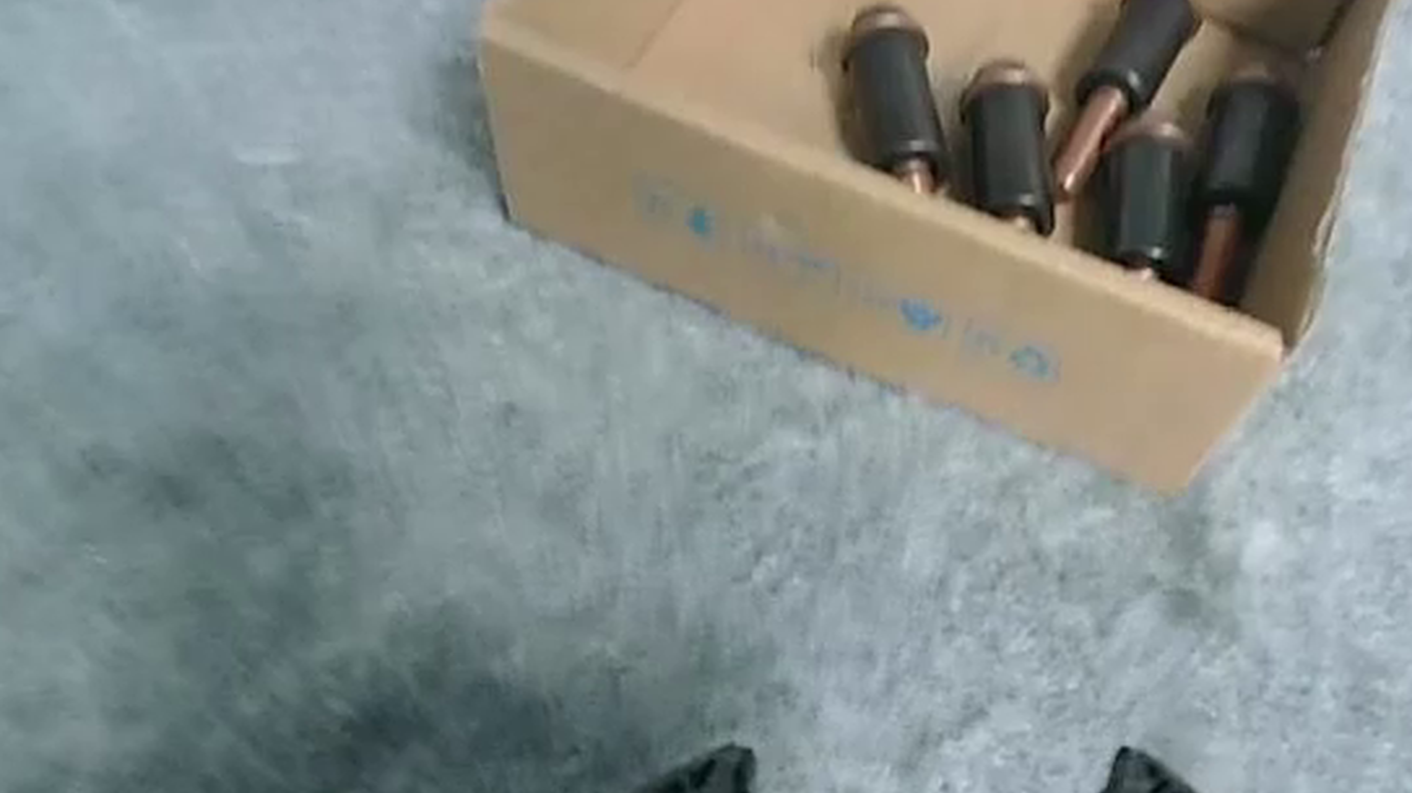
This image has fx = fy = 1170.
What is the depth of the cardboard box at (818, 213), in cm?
23.1
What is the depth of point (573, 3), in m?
0.235
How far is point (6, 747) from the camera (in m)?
0.189
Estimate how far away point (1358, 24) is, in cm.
26.4
